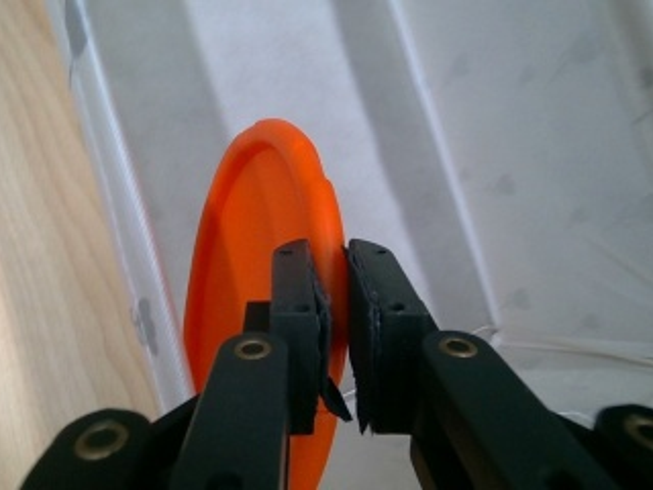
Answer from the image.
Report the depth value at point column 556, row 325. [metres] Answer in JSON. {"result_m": 0.342}
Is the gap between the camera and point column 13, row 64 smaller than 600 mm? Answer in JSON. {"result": true}
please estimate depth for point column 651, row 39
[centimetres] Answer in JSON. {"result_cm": 24.0}
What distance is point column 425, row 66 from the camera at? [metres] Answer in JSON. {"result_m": 0.396}
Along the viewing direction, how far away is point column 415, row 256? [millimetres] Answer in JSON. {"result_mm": 376}
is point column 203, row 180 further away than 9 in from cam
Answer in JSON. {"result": true}
